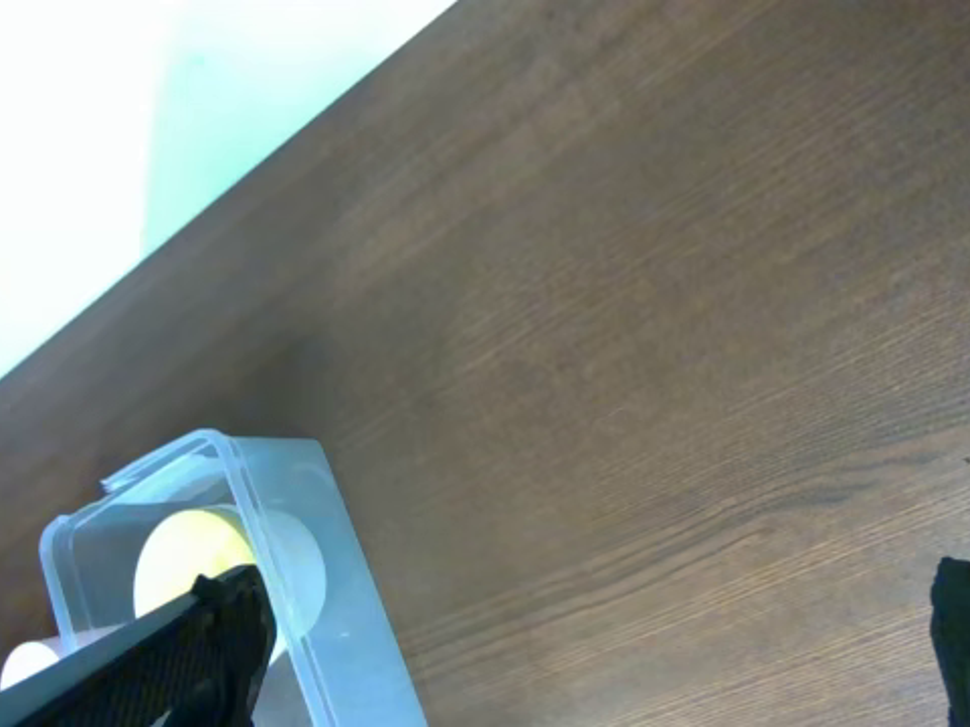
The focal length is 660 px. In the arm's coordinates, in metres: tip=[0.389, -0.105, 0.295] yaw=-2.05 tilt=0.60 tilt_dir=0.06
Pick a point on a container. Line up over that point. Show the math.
Container: pixel (338, 683)
Spot straight below the gripper: (765, 461)
Gap right in the image ≈ -0.252 m
Gap up in the image ≈ -0.140 m
Image right, in the arm's axes = (cos(yaw), sin(yaw)) = (cos(-2.05), sin(-2.05)) = (-0.461, -0.887)
Image up, in the arm's axes = (-sin(yaw), cos(yaw)) = (0.887, -0.461)
Move = gap right * image right + gap up * image up = -0.252 * (-0.461, -0.887) + (-0.140) * (0.887, -0.461) = (-0.008, 0.288) m
Target = tip + move = (0.389, -0.105) + (-0.008, 0.288) = (0.381, 0.183) m
Distance to move = sqrt((-0.008)^2 + 0.288^2) = 0.288 m
Lined up before moving (within 0.02 m)? 0.288 >= 0.02, so no
